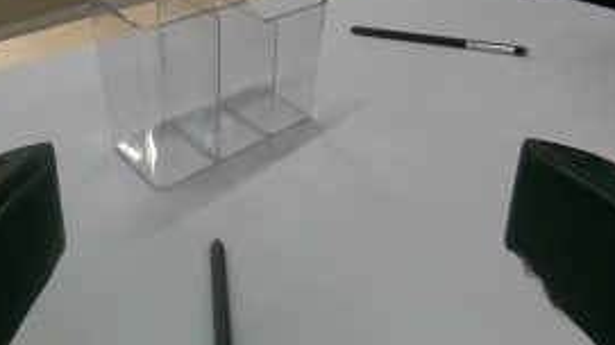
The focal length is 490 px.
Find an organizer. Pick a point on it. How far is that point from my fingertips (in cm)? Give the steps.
Where the fingertips would meet: pixel (278, 162), depth ≈ 11.4 cm
Organizer: pixel (207, 30), depth ≈ 24.3 cm
Ahead = object depth - fingertip depth = 24.3 - 11.4 = 12.9 cm
Right of the fingertips ≈ -2.4 cm
Down from the fingertips ≈ -5.6 cm
Distance = √(ahead² + right² + down²) = √(12.9² + (-2.4)² + (-5.6)²) = 14.3 cm
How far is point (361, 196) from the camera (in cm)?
28.1
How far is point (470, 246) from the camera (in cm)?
25.2
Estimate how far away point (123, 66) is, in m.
0.25
